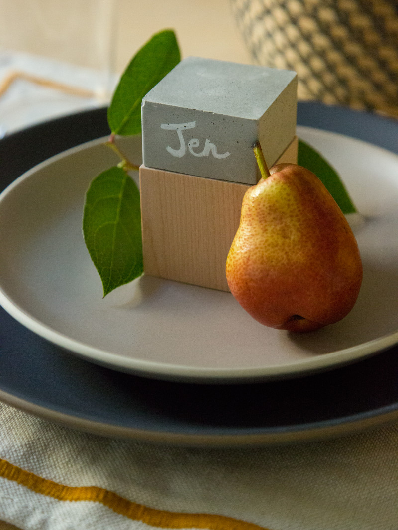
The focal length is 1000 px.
How broad is the red and yellow pear at (293, 252)? Roughly is fine. Don't use digits.
five centimetres

Where along the depth axis is the red and yellow pear at (293, 252), counting from the camera? Roughly is fine. Don't use digits.
thirty-six centimetres

How wide is the gray concrete cube at (218, 119) where the fingers would close on it? Roughly is fine. Don't use digits.
five centimetres

